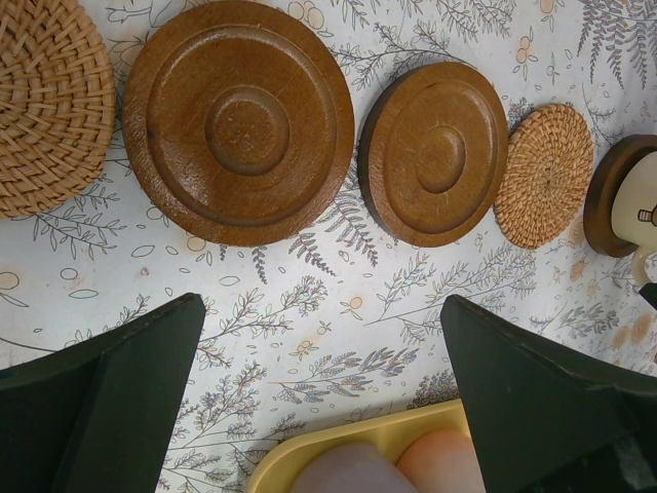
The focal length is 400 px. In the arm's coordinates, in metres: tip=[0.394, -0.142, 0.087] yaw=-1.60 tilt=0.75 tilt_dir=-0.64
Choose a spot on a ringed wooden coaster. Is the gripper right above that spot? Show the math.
Ringed wooden coaster: pixel (621, 158)
Where the gripper would land: (255, 252)
Offset right in the image ≈ 0.303 m
Offset up in the image ≈ 0.045 m
Image right, in the arm's axes = (cos(yaw), sin(yaw)) = (cos(-1.60), sin(-1.60)) = (-0.029, -1.000)
Image up, in the arm's axes = (-sin(yaw), cos(yaw)) = (1.000, -0.029)
Move = offset right * image right + offset up * image up = 0.303 * (-0.029, -1.000) + 0.045 * (1.000, -0.029) = (0.036, -0.304) m
Target = tip + move = (0.394, -0.142) + (0.036, -0.304) = (0.430, -0.446) m
Distance to move = sqrt(0.036^2 + (-0.304)^2) = 0.306 m
Lined up (within 0.02 m)? 0.306 >= 0.02, so no
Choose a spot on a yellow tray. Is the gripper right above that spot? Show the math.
Yellow tray: pixel (393, 431)
Where the gripper would land: (255, 252)
Offset right in the image ≈ 0.097 m
Offset up in the image ≈ -0.151 m
Image right, in the arm's axes = (cos(yaw), sin(yaw)) = (cos(-1.60), sin(-1.60)) = (-0.029, -1.000)
Image up, in the arm's axes = (-sin(yaw), cos(yaw)) = (1.000, -0.029)
Move = offset right * image right + offset up * image up = 0.097 * (-0.029, -1.000) + (-0.151) * (1.000, -0.029) = (-0.154, -0.093) m
Target = tip + move = (0.394, -0.142) + (-0.154, -0.093) = (0.240, -0.235) m
Distance to move = sqrt((-0.154)^2 + (-0.093)^2) = 0.180 m
Lined up (within 0.02 m)? 0.180 >= 0.02, so no
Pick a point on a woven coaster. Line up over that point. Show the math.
Woven coaster: pixel (544, 187)
Where the gripper would land: (255, 252)
Offset right in the image ≈ 0.220 m
Offset up in the image ≈ 0.024 m
Image right, in the arm's axes = (cos(yaw), sin(yaw)) = (cos(-1.60), sin(-1.60)) = (-0.029, -1.000)
Image up, in the arm's axes = (-sin(yaw), cos(yaw)) = (1.000, -0.029)
Move = offset right * image right + offset up * image up = 0.220 * (-0.029, -1.000) + 0.024 * (1.000, -0.029) = (0.018, -0.221) m
Target = tip + move = (0.394, -0.142) + (0.018, -0.221) = (0.412, -0.363) m
Distance to move = sqrt(0.018^2 + (-0.221)^2) = 0.222 m
Lined up before the move (within 0.02 m)? 0.222 >= 0.02, so no
